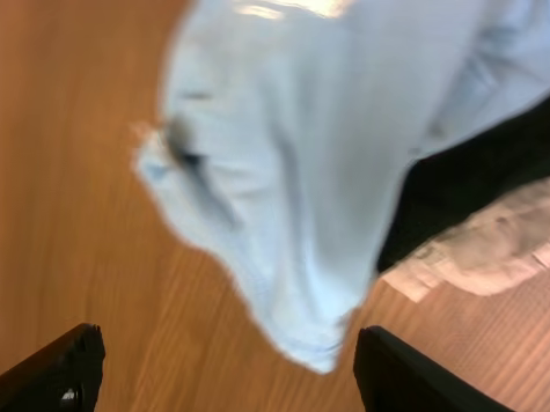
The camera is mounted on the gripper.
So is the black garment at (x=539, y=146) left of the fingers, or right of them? right
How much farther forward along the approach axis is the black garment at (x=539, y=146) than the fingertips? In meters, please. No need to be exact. approximately 0.18 m
